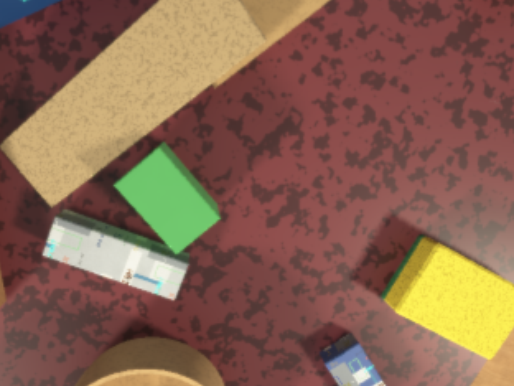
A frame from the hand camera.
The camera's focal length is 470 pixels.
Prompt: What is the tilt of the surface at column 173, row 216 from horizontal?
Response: approximately 0 deg

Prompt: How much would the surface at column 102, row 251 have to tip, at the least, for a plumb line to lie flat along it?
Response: approximately 90 deg

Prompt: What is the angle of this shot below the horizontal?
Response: approximately 78 deg

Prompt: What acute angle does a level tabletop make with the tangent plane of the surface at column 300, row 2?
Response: approximately 0 deg

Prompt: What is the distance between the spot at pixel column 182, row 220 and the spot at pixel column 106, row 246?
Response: approximately 2.3 in

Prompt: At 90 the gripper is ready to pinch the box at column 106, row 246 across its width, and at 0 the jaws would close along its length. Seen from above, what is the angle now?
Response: approximately 22 deg

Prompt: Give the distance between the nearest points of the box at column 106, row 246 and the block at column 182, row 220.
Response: approximately 0.4 in

